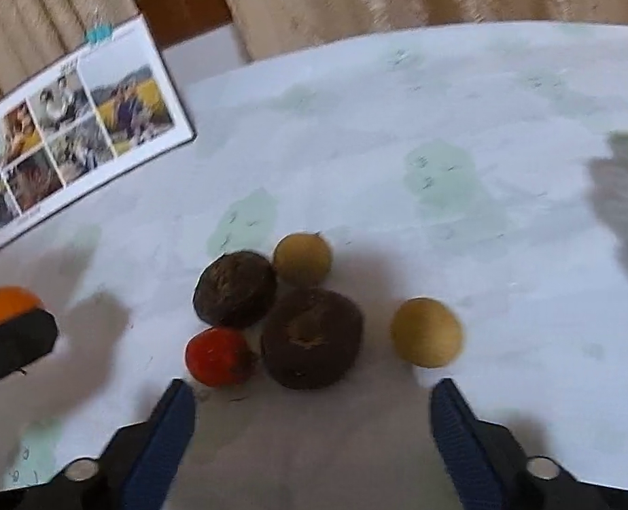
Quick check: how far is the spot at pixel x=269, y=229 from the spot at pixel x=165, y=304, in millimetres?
74 mm.
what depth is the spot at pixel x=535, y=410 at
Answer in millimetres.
123 mm.
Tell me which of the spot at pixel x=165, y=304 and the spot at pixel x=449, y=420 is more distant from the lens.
The spot at pixel x=165, y=304.
